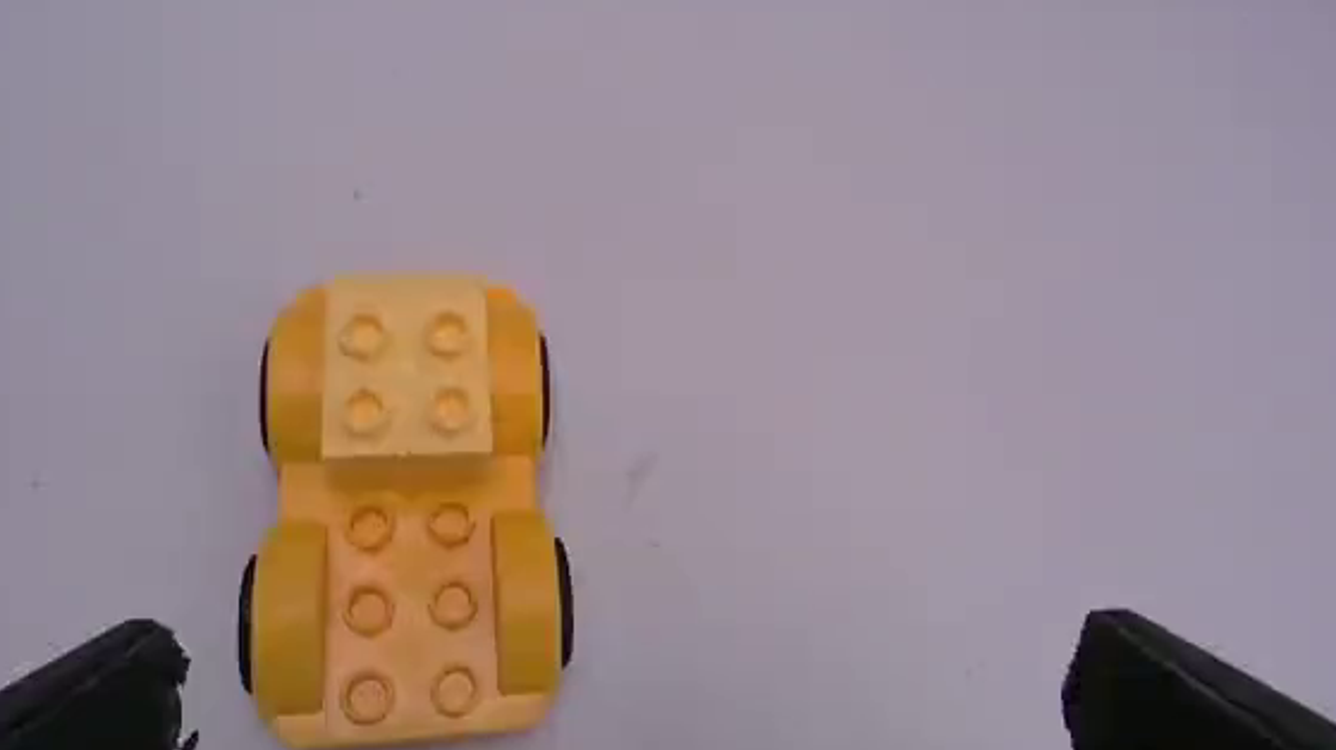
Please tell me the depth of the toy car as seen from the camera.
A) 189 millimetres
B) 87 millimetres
A) 189 millimetres
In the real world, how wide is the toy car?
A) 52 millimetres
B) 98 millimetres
A) 52 millimetres
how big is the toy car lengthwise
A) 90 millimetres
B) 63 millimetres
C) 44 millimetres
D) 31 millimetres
A) 90 millimetres
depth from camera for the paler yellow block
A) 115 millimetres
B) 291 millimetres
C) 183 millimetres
C) 183 millimetres
